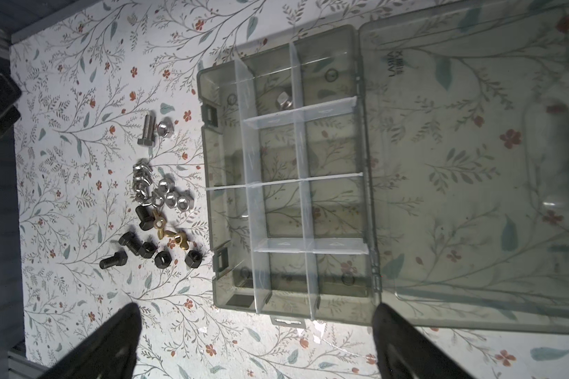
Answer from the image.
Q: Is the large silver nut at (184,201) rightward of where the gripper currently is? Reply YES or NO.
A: NO.
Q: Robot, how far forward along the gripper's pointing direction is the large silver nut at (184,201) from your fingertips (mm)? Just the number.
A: 263
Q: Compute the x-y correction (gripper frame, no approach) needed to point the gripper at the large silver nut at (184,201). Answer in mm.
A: 114 left; 107 down
